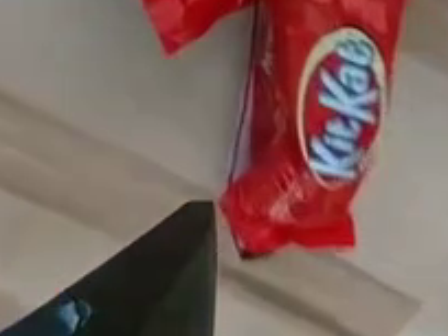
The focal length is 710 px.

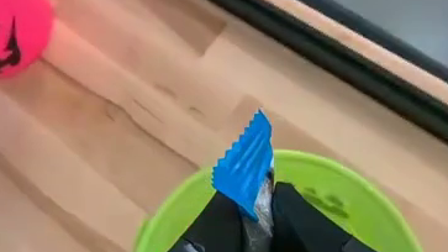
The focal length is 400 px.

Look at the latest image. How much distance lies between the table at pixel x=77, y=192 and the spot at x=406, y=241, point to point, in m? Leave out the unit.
0.27
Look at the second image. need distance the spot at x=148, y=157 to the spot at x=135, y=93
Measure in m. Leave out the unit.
0.06
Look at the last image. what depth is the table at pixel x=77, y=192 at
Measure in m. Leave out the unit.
0.35
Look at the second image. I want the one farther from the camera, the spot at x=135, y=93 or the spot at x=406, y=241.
spot at x=135, y=93
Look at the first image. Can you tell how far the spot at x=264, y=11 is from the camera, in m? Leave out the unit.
0.15
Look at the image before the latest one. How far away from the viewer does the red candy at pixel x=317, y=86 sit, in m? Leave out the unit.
0.14
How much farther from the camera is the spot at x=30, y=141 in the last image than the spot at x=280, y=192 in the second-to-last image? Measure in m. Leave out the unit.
0.22
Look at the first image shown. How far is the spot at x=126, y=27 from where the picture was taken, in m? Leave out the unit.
0.16
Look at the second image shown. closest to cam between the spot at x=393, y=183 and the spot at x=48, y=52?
spot at x=393, y=183
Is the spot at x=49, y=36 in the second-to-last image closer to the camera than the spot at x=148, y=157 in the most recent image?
yep
